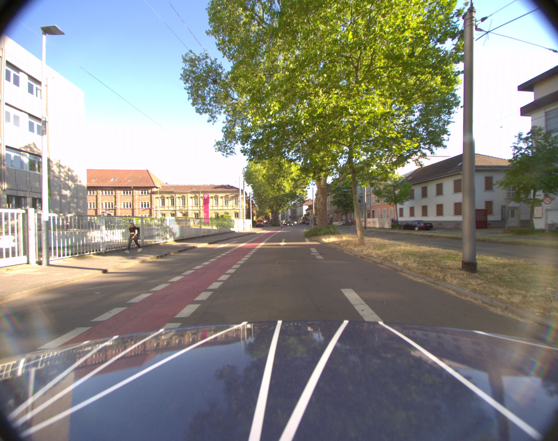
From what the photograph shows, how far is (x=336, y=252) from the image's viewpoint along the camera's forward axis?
996cm

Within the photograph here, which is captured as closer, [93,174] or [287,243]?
[287,243]

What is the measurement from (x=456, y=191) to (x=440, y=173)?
13.0 ft

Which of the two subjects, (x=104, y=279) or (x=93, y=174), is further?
(x=93, y=174)

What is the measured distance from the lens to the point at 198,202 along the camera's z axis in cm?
6030

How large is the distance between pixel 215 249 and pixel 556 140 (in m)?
27.5

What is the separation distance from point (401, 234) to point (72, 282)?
2373cm

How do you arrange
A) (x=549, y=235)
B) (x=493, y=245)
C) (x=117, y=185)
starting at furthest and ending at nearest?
1. (x=117, y=185)
2. (x=549, y=235)
3. (x=493, y=245)

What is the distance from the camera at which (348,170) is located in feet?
32.0

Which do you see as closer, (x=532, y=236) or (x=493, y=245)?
(x=493, y=245)

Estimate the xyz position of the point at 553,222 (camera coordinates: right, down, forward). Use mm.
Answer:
(26209, 5, 18801)

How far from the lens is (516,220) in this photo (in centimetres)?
2659

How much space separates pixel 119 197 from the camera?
52.6 metres

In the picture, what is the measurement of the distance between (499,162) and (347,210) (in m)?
29.0

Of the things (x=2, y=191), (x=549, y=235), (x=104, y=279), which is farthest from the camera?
(x=2, y=191)

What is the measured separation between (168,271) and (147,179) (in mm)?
59989

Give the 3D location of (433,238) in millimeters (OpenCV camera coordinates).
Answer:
(12803, 1299, 16326)

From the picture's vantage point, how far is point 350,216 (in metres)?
61.4

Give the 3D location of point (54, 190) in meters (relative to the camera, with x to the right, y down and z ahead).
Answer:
(-29.59, -4.21, 25.68)

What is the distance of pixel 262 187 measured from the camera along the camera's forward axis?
57.1 meters

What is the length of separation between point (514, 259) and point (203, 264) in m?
12.8

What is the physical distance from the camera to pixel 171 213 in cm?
5405

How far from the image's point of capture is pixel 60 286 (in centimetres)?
552
